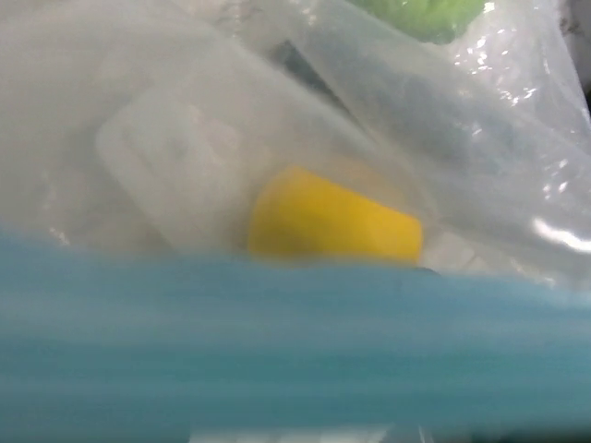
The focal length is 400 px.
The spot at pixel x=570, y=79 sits 11.8 in from the camera.
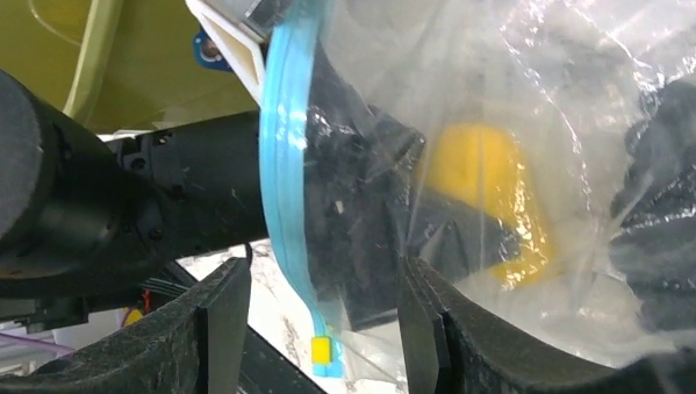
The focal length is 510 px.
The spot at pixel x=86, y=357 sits 3.0 in from the camera.
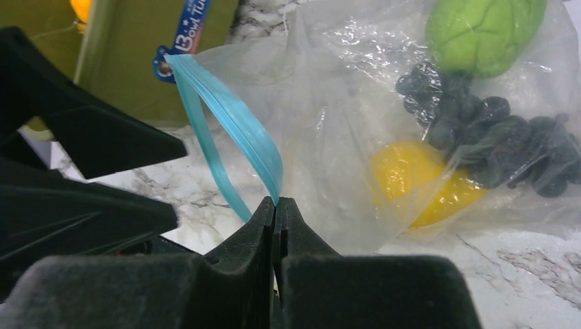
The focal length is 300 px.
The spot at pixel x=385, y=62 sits 10.8 in from the camera.
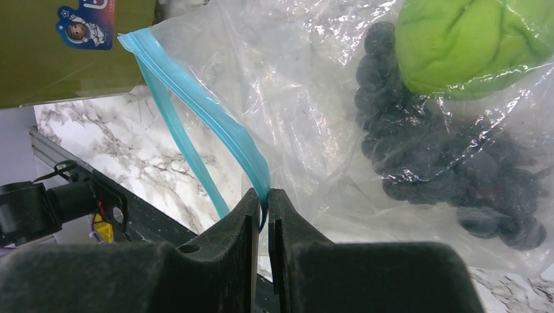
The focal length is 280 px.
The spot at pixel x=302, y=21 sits 8.5 in from the camera.
